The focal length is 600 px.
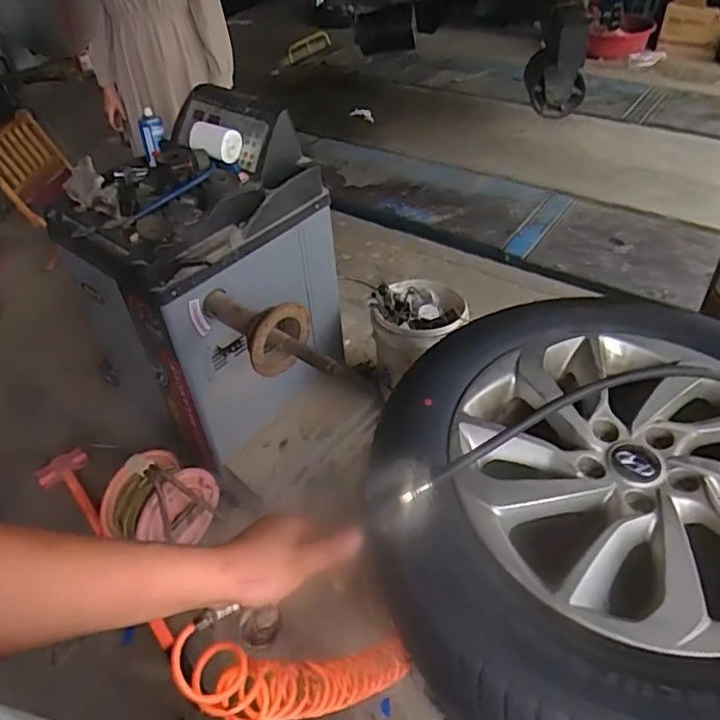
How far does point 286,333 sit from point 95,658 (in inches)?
35.74

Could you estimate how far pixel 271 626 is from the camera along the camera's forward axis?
154.2 centimetres

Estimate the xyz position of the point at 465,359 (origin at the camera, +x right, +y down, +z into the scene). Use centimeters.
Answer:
(15.4, -0.2, 88.8)

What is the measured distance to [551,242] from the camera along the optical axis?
2.604 meters

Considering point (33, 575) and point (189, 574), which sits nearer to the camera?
point (33, 575)

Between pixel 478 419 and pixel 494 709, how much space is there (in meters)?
0.346

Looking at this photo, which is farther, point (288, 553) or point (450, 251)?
point (450, 251)

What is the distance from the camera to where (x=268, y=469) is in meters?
1.867

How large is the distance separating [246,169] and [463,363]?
3.004 feet

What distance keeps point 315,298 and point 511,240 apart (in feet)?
4.474

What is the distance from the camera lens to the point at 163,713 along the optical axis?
1.411 meters

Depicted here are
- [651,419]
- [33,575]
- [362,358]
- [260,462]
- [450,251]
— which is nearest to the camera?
[33,575]

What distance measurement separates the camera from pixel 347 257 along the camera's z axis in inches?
103.46

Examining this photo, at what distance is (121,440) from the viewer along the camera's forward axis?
6.382ft

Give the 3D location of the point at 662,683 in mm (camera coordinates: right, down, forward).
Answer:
(283, 301, 581)

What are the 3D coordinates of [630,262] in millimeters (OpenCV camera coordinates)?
(1135, -410, 2527)

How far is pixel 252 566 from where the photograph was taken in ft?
1.825

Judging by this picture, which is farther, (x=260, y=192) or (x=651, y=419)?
(x=260, y=192)

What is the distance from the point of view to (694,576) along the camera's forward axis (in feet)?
2.131

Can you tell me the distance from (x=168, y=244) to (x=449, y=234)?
1.697 meters

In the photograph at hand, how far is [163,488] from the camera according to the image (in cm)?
150.1

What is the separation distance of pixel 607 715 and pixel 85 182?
4.920ft

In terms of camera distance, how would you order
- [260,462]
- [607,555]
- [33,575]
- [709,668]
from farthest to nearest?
[260,462]
[607,555]
[709,668]
[33,575]
